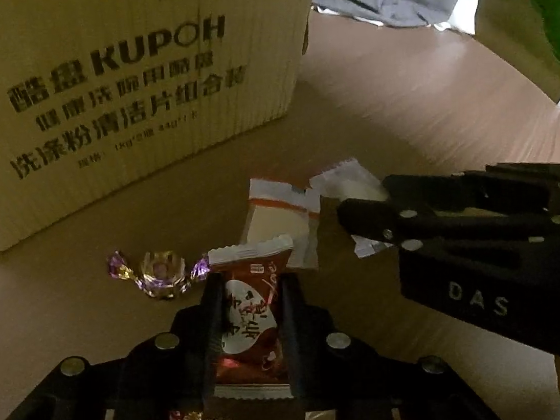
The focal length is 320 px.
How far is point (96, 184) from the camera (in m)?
0.161
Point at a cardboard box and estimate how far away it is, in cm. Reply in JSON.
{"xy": [97, 49], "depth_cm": 10.4}
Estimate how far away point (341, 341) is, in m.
0.075
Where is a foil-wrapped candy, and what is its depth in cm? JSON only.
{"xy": [162, 275], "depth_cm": 13.7}
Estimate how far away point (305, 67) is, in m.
0.275
